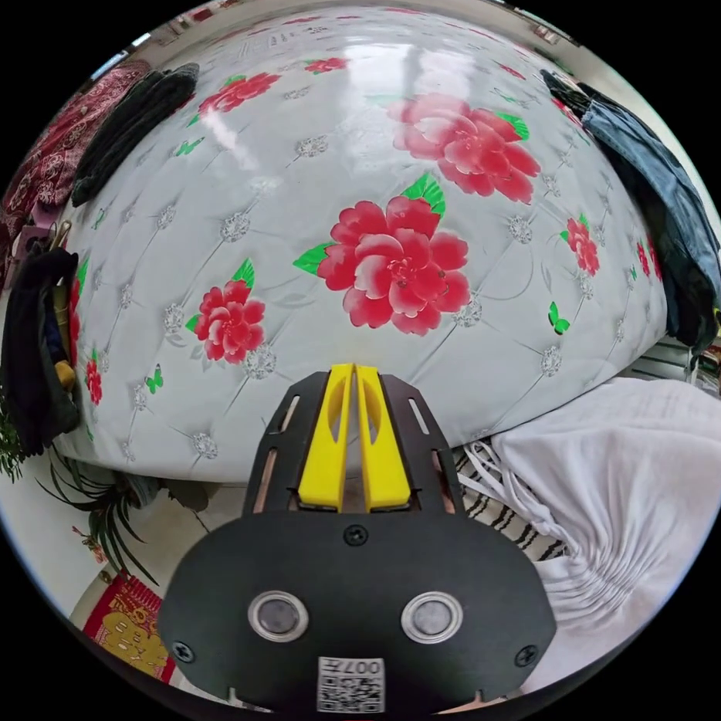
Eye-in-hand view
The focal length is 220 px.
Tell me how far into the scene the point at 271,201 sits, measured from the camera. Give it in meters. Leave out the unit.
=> 0.205
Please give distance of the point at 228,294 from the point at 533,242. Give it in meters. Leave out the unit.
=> 0.392
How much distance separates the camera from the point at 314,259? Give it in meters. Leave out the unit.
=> 0.214
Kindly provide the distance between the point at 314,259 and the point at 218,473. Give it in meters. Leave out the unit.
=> 0.301
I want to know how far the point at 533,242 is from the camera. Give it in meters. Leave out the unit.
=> 0.210
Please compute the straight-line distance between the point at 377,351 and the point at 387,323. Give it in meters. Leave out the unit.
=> 0.031
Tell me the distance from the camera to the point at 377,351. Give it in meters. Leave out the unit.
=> 0.222
